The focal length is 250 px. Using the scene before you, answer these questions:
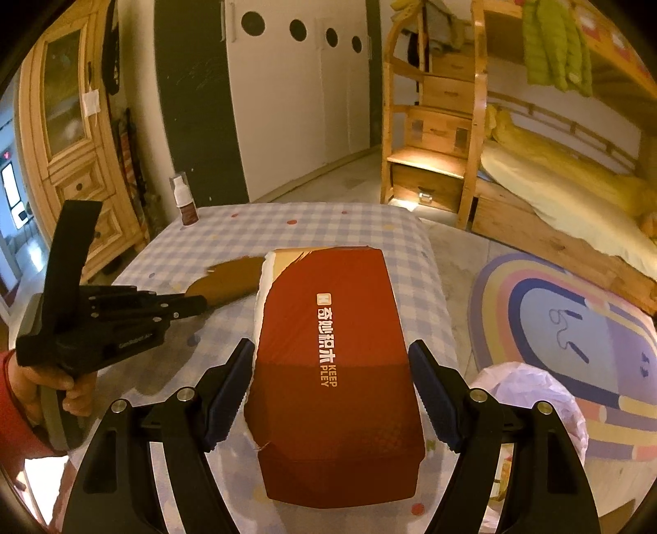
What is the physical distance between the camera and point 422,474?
0.395ft

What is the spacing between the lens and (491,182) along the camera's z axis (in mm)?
929

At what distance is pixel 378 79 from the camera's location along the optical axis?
6.206 feet

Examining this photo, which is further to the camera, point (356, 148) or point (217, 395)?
point (356, 148)

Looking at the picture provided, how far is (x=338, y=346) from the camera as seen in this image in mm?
115

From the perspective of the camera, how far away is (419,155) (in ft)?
4.050

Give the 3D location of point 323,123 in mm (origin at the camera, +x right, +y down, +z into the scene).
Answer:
(-58, -1129, 1582)

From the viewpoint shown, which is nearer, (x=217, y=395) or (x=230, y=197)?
(x=217, y=395)

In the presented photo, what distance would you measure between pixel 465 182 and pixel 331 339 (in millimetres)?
1194

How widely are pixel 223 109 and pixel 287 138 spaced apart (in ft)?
1.648

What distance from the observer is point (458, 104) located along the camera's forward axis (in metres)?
1.280

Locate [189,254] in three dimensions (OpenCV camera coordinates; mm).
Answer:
(-205, -37, 323)

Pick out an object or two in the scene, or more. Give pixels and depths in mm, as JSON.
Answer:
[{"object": "red box", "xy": [332, 370], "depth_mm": 106}]

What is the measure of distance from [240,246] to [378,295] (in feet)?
0.818

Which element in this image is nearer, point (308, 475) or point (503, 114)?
point (308, 475)

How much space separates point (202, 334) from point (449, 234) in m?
1.170

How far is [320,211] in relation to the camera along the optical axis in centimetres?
39.2

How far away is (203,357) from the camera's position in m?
0.195
